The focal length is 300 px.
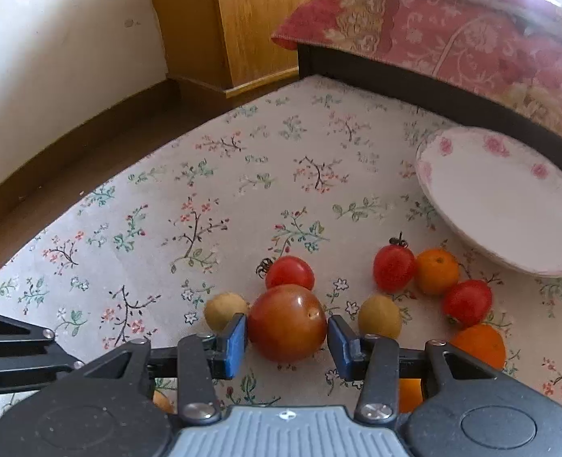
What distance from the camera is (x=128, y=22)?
783 mm

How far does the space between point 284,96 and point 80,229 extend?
0.987ft

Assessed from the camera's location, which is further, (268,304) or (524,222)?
(524,222)

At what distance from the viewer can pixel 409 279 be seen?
17.3cm

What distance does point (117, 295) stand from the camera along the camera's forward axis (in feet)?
0.653

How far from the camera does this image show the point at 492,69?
0.807 ft

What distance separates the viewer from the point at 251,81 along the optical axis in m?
0.792

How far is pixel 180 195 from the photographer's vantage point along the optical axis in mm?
265

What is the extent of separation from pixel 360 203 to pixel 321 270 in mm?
72

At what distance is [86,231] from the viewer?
247 mm

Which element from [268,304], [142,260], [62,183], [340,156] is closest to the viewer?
[268,304]

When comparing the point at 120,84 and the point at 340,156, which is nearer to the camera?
the point at 340,156

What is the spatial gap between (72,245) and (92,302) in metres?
0.078

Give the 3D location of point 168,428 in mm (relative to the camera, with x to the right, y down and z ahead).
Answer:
(-22, 38, 46)

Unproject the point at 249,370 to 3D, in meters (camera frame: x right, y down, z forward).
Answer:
(-0.019, 0.081, 0.158)

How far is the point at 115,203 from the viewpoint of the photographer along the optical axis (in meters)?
0.268

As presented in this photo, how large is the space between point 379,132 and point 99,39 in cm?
102.5

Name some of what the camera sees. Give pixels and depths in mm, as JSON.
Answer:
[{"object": "bed", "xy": [486, 51], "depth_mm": 241}, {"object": "close-lying large tomato", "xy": [286, 322], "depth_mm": 124}]
